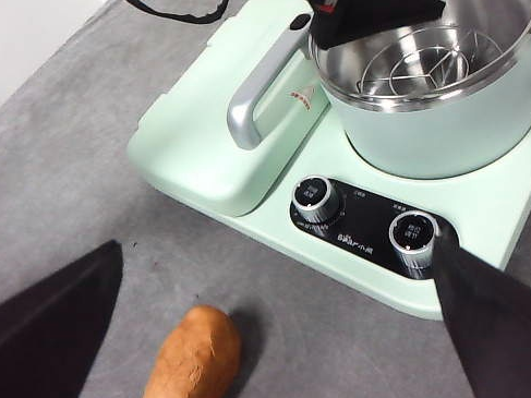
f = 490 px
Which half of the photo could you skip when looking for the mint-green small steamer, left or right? left
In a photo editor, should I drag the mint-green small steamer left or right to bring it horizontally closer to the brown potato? left
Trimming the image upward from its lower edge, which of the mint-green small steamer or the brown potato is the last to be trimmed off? the mint-green small steamer
